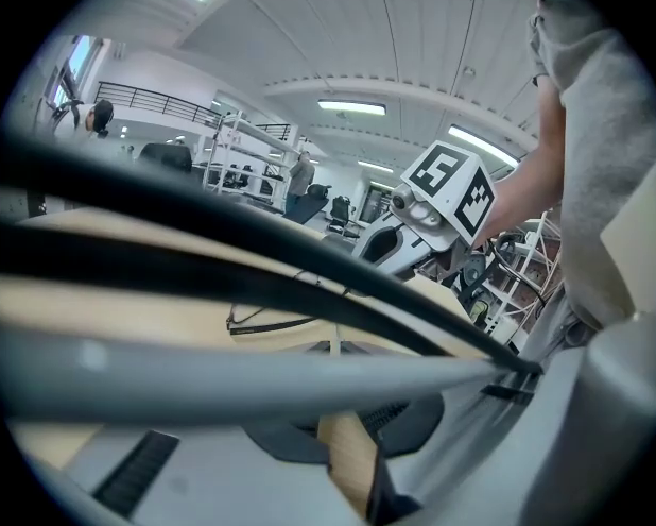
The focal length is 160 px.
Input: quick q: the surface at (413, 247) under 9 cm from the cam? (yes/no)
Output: No
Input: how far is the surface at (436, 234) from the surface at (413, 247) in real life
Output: 2.7 cm
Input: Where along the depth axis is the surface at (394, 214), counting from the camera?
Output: 18.3 cm
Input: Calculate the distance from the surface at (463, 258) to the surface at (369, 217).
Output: 493.5 cm
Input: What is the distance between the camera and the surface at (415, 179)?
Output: 14.6 cm
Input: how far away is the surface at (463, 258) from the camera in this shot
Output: 13.8 cm
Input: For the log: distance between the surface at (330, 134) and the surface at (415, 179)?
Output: 501.7 cm
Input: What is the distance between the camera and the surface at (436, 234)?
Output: 13.6 cm
